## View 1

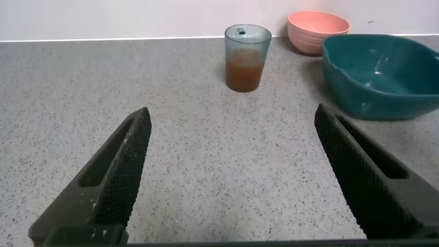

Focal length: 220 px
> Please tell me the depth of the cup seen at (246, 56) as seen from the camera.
Roughly 15.4 inches from the viewpoint.
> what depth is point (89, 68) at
19.9 inches or so.
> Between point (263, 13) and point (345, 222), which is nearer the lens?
Pretty sure it's point (345, 222).
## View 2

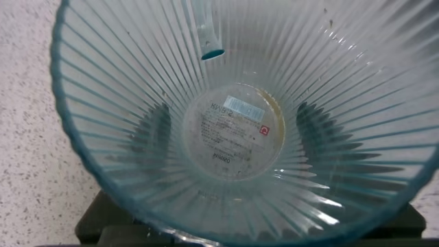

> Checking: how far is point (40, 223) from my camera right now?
The depth is 8.2 inches.
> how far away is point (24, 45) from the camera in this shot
Point (24, 45) sits about 10.1 inches away.
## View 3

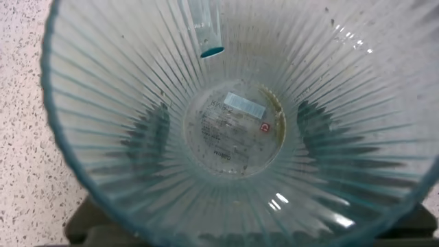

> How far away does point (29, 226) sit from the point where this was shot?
It's roughly 6.7 inches from the lens.
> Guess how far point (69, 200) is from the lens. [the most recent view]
It's about 6.6 inches away.
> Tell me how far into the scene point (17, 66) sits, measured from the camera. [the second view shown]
That's 9.9 inches.
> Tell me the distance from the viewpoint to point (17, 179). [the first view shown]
About 11.8 inches.
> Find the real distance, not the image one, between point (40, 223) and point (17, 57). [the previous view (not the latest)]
The distance is about 7.5 inches.
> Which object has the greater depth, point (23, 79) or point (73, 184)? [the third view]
The farther one is point (23, 79).
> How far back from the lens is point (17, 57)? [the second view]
Roughly 10.1 inches.
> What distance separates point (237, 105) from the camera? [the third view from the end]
16.6 inches, roughly.
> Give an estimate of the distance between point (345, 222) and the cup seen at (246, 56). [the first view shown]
approx 11.3 inches
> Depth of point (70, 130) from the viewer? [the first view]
14.5 inches, roughly.
